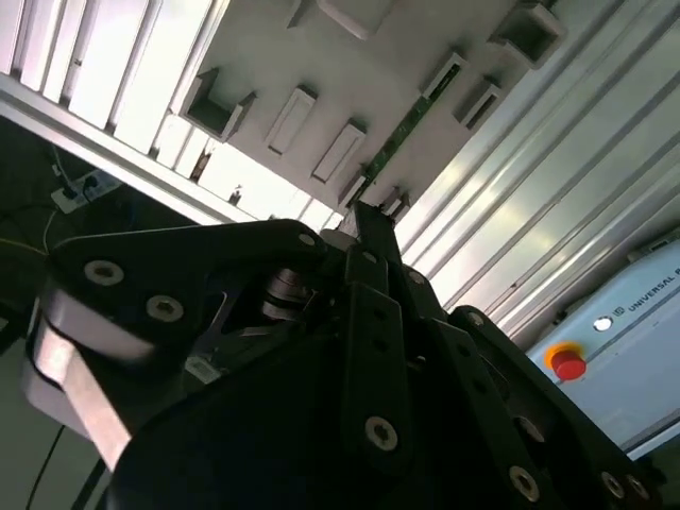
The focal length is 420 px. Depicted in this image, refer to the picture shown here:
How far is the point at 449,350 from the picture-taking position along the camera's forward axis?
9.2 cm

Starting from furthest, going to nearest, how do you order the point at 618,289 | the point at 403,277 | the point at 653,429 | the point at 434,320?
1. the point at 653,429
2. the point at 618,289
3. the point at 403,277
4. the point at 434,320

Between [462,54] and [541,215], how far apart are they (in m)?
0.162

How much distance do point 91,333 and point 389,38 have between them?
304mm

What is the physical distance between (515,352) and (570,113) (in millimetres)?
297

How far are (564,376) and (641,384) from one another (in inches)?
4.32

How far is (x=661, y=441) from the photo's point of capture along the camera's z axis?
0.485m

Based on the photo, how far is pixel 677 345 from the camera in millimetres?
412

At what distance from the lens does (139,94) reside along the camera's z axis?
34.3 centimetres

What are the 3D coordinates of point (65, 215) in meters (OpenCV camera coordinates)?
(-0.863, -0.119, 1.317)

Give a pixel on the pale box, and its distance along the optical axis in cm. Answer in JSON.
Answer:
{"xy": [638, 356], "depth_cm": 41.9}

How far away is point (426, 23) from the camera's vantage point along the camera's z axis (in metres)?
0.301

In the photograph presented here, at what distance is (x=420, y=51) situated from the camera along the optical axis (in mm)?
310

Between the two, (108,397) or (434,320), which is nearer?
(108,397)

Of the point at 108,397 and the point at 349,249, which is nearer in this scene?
the point at 108,397

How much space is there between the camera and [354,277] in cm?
10.7

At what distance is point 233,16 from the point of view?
304mm

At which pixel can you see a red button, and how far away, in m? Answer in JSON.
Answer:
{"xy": [568, 367], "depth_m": 0.396}

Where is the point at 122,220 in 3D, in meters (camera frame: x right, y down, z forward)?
(-0.676, -0.101, 1.312)
